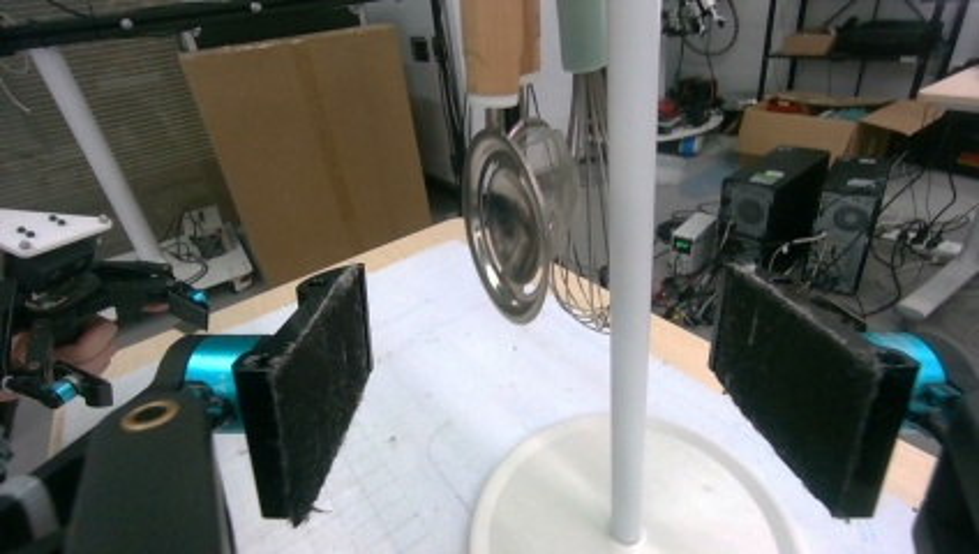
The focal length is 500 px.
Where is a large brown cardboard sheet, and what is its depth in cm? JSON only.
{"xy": [305, 139], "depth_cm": 183.9}
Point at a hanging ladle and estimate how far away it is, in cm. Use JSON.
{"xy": [516, 220], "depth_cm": 18.8}
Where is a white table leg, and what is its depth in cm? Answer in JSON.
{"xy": [100, 151], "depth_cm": 183.3}
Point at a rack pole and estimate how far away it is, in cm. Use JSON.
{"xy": [631, 266], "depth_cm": 22.3}
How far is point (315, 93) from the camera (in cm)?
179.2
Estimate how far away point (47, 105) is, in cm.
201.1
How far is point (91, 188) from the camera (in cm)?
218.0
